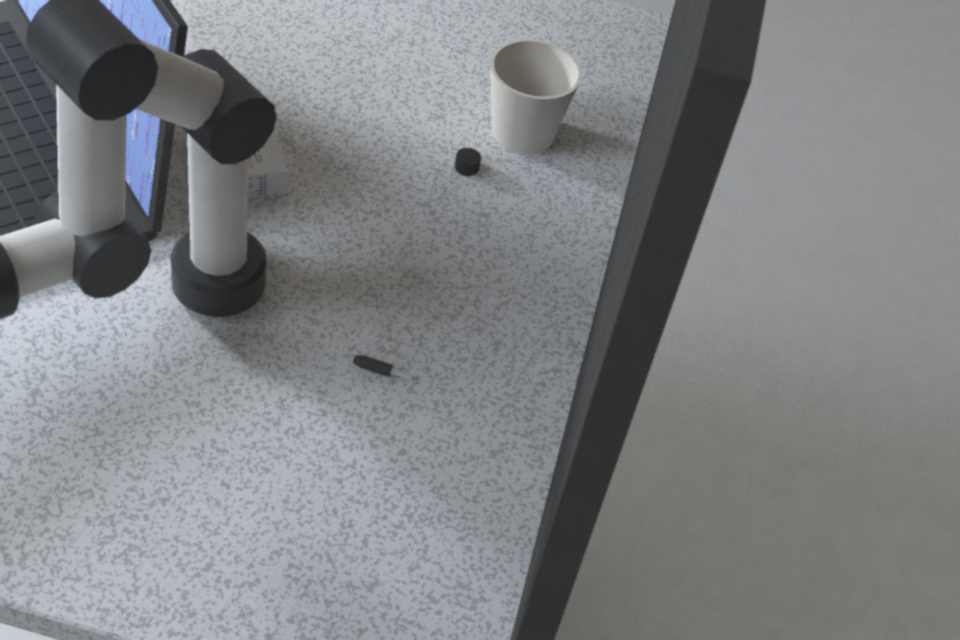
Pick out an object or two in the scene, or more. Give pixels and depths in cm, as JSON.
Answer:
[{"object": "cup", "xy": [533, 76], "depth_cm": 130.7}]

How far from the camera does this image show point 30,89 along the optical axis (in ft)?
4.10

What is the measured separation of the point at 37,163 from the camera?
1.19m

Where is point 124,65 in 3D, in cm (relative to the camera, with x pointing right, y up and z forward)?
(-21.7, 15.5, 87.7)

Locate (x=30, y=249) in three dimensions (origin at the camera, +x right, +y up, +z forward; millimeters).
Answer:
(-299, 47, 954)

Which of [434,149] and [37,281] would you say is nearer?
[37,281]

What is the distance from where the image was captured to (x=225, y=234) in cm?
107.6

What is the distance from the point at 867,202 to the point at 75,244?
2.04m

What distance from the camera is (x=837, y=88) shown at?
2.95 m

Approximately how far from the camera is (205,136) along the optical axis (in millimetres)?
980

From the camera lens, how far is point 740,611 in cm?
210.4

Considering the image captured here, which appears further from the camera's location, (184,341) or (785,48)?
(785,48)

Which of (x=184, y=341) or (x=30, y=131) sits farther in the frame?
(x=30, y=131)

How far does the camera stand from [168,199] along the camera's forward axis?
120.2 centimetres

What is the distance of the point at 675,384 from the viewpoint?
2.37 m

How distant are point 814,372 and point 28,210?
158.8 cm

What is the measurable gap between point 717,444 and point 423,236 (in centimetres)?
120.1

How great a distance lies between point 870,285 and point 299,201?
5.292ft
